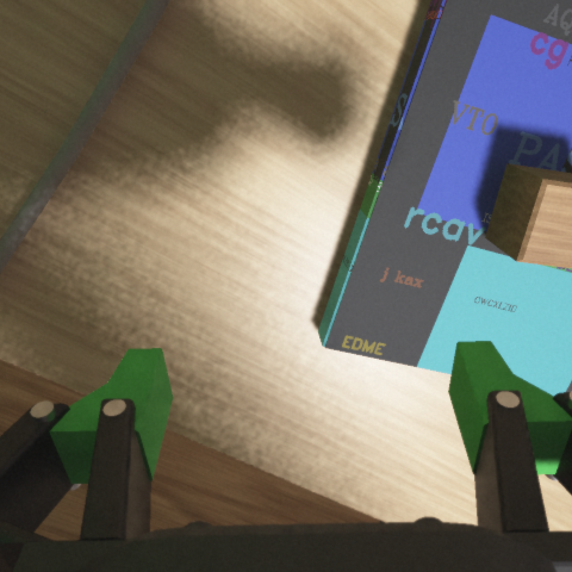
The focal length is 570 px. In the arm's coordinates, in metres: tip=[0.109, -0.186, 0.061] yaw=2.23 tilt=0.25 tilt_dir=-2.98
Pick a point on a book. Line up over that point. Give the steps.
Book: pixel (457, 155)
Spot straight below the gripper: (280, 253)
Error right in the picture ≈ 0.063 m
Error up in the picture ≈ 0.037 m
Picture right, in the arm's axes = (cos(yaw), sin(yaw)) = (cos(2.23), sin(2.23)) = (-0.612, 0.790)
Picture up, in the arm's axes = (-sin(yaw), cos(yaw)) = (-0.790, -0.612)
Move = error right × picture right + error up × picture up = 0.063 × (-0.612, 0.790) + 0.037 × (-0.790, -0.612) = (-0.068, 0.027) m
Target = tip + move = (0.109, -0.186) + (-0.068, 0.027) = (0.041, -0.159) m
Distance to move = √((-0.068)² + 0.027²) = 0.073 m
Already lined up (within 0.02 m)? 0.073 ≥ 0.02, so no
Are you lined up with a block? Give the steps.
Block: pixel (551, 217)
Spot straight below the gripper: (280, 253)
Error right in the picture ≈ 0.085 m
Error up in the picture ≈ 0.021 m
Picture right, in the arm's axes = (cos(yaw), sin(yaw)) = (cos(2.23), sin(2.23)) = (-0.612, 0.790)
Picture up, in the arm's axes = (-sin(yaw), cos(yaw)) = (-0.790, -0.612)
Move = error right × picture right + error up × picture up = 0.085 × (-0.612, 0.790) + 0.021 × (-0.790, -0.612) = (-0.069, 0.054) m
Target = tip + move = (0.109, -0.186) + (-0.069, 0.054) = (0.040, -0.132) m
Distance to move = √((-0.069)² + 0.054²) = 0.088 m
Lined up (within 0.02 m)? 0.088 ≥ 0.02, so no
